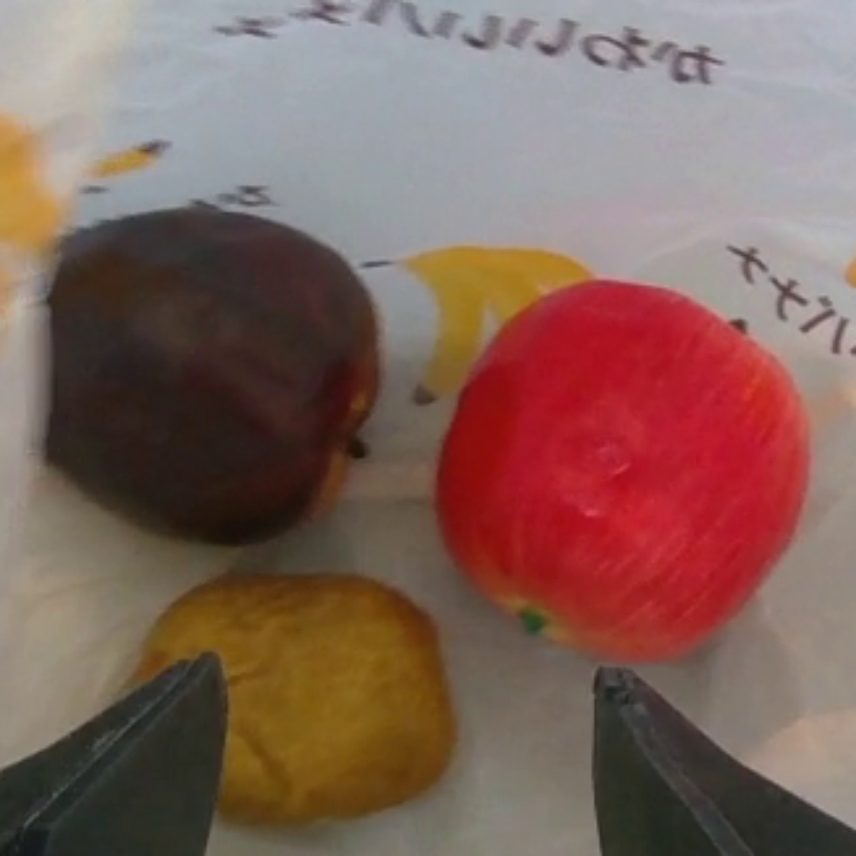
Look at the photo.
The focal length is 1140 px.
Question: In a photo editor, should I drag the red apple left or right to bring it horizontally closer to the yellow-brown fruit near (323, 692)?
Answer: left

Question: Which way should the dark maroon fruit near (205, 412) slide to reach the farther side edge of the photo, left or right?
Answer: right

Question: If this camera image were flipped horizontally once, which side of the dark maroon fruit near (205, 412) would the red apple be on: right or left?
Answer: left

